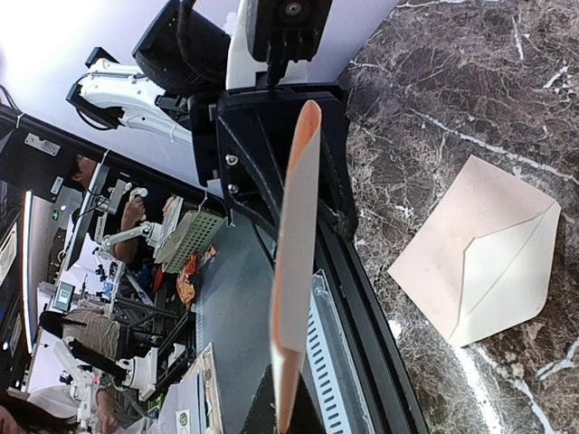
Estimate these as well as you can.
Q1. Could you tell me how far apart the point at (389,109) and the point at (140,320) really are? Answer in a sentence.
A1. A string stretched from the point at (389,109) to the point at (140,320) would measure 3382mm.

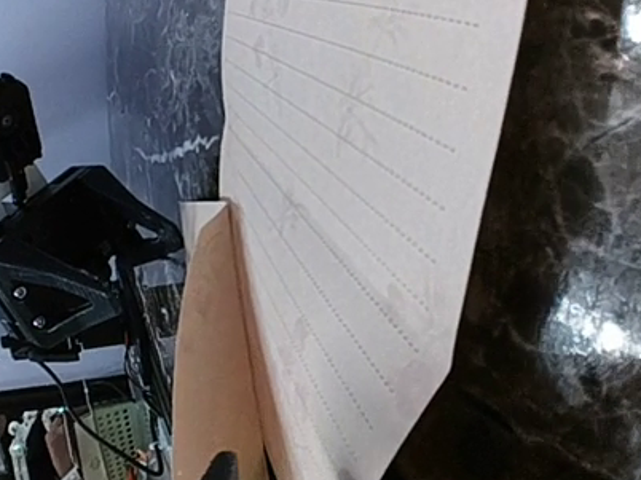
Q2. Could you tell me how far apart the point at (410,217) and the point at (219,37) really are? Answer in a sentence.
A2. A string stretched from the point at (410,217) to the point at (219,37) would measure 124mm.

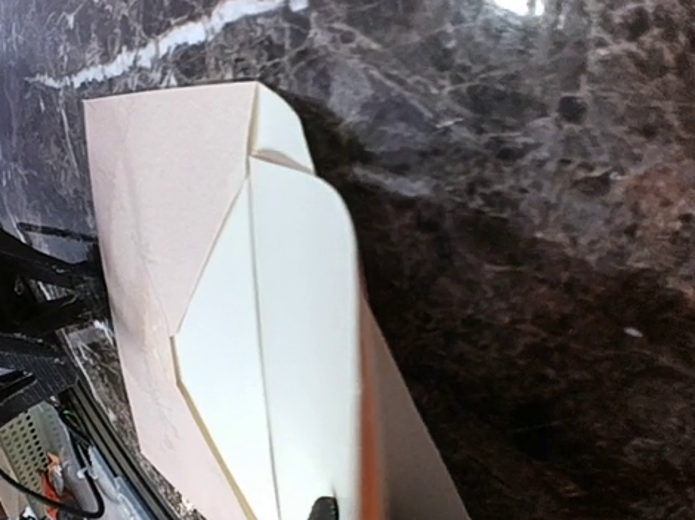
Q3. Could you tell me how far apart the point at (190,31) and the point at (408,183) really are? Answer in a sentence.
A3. A string stretched from the point at (190,31) to the point at (408,183) would measure 68mm.

